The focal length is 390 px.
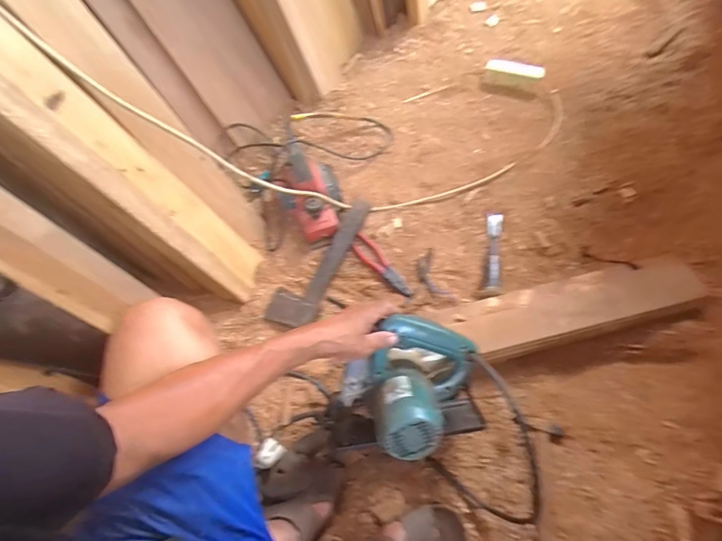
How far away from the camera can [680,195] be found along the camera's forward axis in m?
0.907

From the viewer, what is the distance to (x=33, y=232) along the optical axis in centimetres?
50.2

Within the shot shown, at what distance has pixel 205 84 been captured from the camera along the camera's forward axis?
1.128 meters

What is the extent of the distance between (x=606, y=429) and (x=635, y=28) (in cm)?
133.7

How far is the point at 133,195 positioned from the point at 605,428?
2.948 feet

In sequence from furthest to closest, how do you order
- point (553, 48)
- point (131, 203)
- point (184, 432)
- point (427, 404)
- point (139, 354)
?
point (553, 48), point (131, 203), point (427, 404), point (139, 354), point (184, 432)

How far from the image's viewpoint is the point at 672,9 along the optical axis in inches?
50.83

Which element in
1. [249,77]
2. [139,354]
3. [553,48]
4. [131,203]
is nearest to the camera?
[139,354]

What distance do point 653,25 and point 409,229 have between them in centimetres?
117.2

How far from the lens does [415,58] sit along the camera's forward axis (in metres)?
1.307

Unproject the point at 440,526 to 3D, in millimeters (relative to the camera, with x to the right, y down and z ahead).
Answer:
(126, 408, 615)

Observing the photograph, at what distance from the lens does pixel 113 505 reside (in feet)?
1.325

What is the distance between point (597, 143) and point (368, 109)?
0.634m

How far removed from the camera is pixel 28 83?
511 millimetres

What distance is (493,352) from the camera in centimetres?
71.5

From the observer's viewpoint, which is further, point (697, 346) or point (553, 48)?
point (553, 48)

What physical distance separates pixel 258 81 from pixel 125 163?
0.643 m

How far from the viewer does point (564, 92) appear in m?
1.173

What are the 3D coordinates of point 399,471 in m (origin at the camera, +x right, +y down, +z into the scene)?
(0.066, 0.344, 0.661)

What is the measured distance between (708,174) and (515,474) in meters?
0.842

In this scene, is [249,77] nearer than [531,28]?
Yes

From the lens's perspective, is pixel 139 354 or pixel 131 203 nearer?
pixel 139 354

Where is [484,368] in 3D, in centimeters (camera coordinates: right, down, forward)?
(23.2, 18.5, 73.1)
